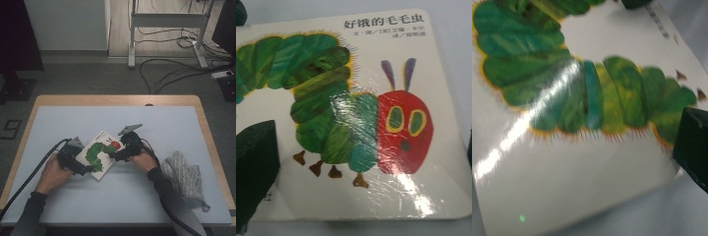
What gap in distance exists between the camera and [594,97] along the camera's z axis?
0.312ft

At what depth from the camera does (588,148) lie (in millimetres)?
87

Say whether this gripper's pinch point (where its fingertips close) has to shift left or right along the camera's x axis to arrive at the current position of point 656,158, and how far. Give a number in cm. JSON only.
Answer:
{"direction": "right", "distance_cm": 3.5}

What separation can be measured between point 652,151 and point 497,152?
6.3 cm

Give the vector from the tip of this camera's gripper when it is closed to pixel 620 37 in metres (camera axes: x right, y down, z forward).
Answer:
(0.024, -0.043, 0.000)

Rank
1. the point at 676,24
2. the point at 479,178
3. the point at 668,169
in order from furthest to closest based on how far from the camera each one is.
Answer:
the point at 676,24
the point at 668,169
the point at 479,178

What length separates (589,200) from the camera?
81 mm

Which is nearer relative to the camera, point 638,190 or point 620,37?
point 638,190

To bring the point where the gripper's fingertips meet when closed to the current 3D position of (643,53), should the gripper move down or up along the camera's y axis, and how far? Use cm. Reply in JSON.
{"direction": "up", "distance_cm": 3.4}

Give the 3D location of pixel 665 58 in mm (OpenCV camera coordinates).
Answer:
(37, -30, 115)

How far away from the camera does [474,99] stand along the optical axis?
0.08 m

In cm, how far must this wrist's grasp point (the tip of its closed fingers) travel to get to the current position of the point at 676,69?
5.7

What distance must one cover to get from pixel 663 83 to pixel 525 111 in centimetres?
6.6

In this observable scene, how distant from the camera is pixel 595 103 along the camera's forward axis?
3.71 inches

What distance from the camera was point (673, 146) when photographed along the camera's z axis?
0.320 feet

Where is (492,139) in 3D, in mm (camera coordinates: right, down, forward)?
(-38, 8, 78)

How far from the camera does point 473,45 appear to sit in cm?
9.0

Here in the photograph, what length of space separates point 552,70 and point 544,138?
3.2 cm

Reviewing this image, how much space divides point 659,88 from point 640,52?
0.81 inches

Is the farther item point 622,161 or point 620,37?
point 620,37

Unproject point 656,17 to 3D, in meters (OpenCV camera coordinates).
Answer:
(0.037, -0.057, 0.127)

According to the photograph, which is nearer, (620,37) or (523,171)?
(523,171)

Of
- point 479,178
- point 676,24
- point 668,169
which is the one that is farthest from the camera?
point 676,24

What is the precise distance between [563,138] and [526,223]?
34 mm

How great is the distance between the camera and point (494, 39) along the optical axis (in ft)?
0.31

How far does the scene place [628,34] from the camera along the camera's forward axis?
11.4 cm
